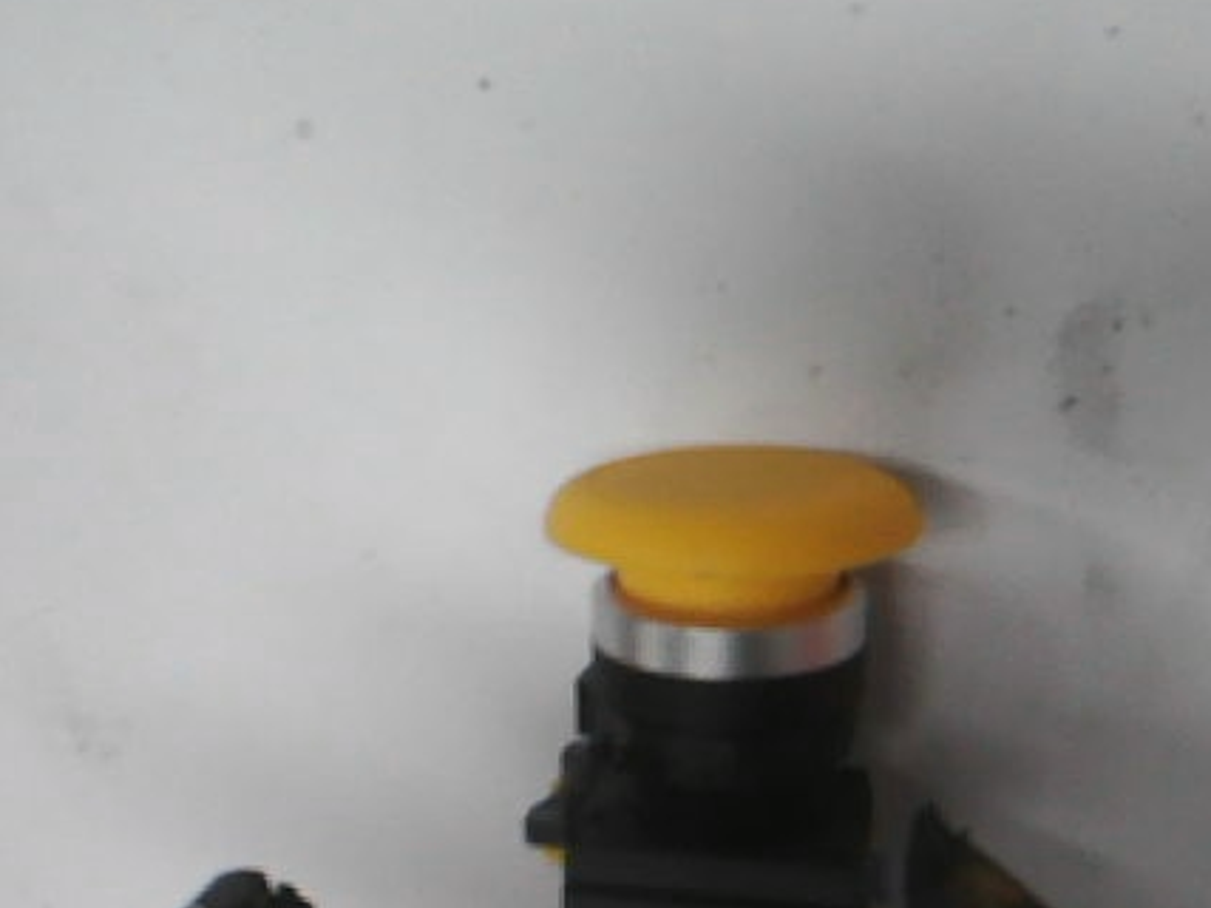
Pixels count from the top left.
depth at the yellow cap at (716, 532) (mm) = 135
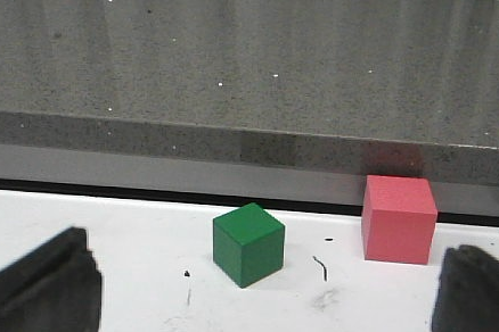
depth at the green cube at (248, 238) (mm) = 481
